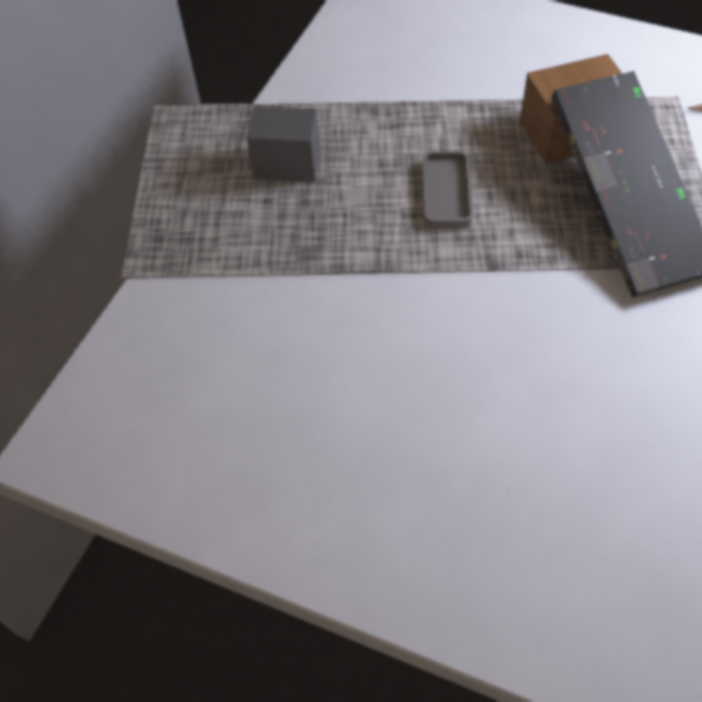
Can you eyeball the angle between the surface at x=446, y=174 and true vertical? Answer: Approximately 90°
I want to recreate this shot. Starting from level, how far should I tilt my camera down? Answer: Approximately 56°
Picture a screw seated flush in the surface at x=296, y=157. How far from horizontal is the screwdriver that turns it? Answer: Approximately 0°
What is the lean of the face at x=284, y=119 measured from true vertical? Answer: Approximately 90°
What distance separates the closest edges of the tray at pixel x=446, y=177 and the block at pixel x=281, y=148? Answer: Approximately 4 inches
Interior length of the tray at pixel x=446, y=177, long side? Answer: Approximately 3 inches
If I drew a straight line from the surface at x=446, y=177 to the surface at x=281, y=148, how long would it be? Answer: Approximately 6 inches
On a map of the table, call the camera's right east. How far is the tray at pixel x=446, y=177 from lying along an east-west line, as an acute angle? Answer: Approximately 89°
